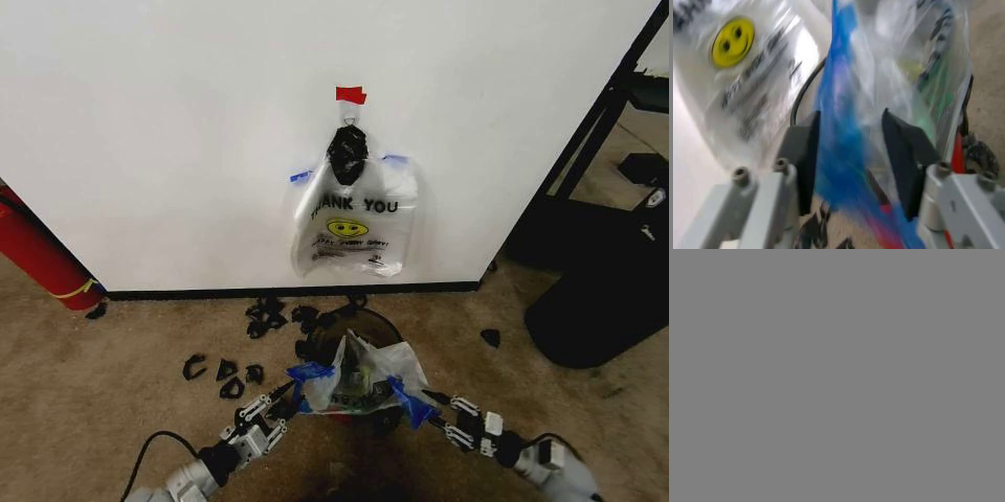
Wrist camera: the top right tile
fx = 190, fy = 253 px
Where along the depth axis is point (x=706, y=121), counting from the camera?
approx. 36.7cm
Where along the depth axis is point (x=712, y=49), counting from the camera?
approx. 40.1cm
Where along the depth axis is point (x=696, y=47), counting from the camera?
approx. 38.3cm
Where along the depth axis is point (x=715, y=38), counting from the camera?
approx. 40.1cm
